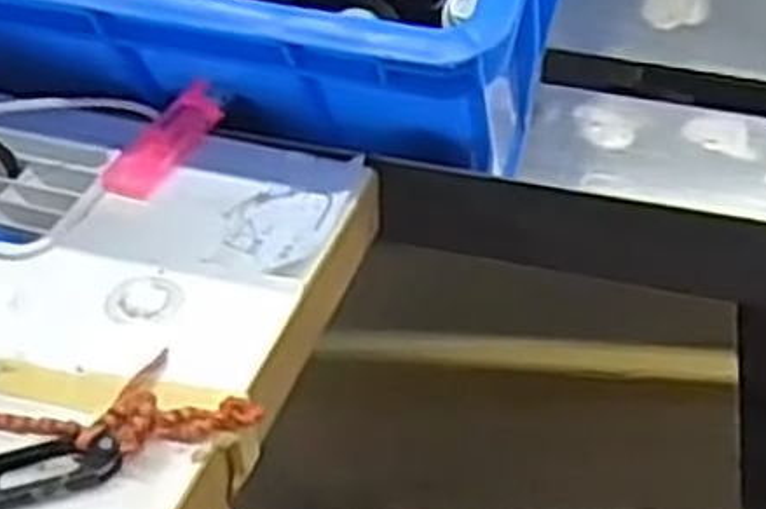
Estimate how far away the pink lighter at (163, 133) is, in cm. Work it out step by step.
Edge pixels: (104, 190), (208, 86)
True size ≈ 6.7 cm
Size in the image = √((208 - 104)² + (190 - 86)²) = 147 px
Focal length ≈ 1200 px
Distance = focal length × true size / size in the image = 1200 × 6.7 / 147 = 54.7 cm
